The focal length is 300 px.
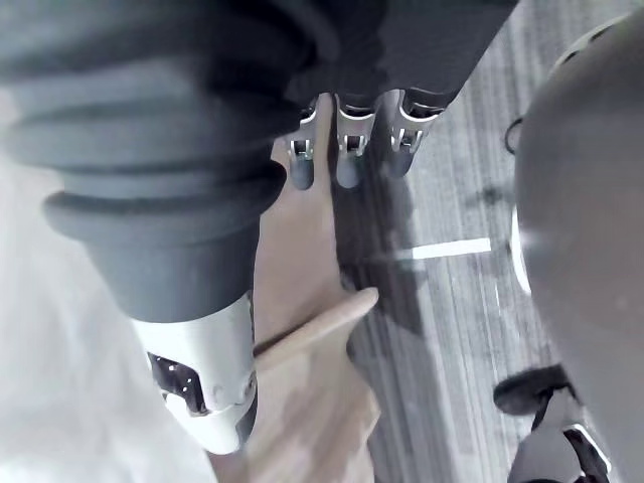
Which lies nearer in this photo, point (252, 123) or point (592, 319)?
point (252, 123)

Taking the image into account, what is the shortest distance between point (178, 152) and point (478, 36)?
0.076 meters

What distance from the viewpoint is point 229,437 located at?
90 millimetres

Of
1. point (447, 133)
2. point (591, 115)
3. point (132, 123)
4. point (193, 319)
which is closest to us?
point (132, 123)

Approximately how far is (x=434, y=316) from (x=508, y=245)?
198mm

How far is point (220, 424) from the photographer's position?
0.273 ft

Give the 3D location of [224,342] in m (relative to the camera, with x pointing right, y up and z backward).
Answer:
(-0.022, -0.022, -0.074)

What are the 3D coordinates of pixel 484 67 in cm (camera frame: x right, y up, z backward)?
(27.7, 30.3, -49.2)

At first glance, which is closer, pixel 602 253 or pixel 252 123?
pixel 252 123

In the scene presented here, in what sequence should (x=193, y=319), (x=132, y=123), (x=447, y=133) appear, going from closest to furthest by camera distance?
(x=132, y=123), (x=193, y=319), (x=447, y=133)

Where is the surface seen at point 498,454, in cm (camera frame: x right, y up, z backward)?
(38.6, -42.1, -63.1)

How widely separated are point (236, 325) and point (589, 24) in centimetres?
64.8

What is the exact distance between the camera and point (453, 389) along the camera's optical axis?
64.8 centimetres

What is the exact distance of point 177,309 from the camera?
6.6 centimetres

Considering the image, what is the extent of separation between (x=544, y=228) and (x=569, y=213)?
1.4 cm

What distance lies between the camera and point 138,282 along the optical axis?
0.062 m

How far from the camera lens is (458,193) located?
1.825 ft

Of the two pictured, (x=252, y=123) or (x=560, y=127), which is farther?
(x=560, y=127)

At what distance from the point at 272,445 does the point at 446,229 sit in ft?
1.524

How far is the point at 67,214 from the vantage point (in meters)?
0.053

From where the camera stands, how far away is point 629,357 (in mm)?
112

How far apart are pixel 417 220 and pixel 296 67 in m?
0.583

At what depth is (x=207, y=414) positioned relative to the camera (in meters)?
0.078
